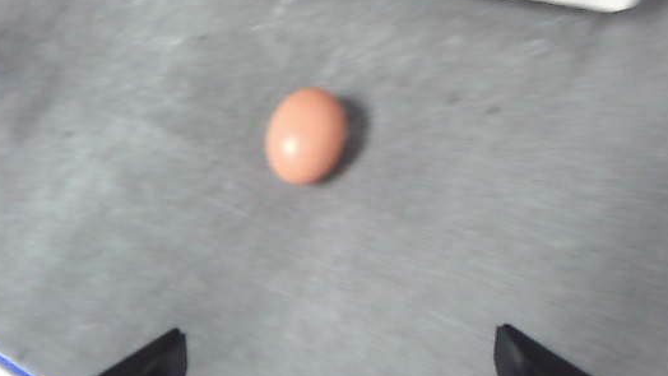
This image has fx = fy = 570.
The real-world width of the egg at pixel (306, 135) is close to 4.6 centimeters.
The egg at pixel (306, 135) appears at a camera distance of 31.8 centimeters.
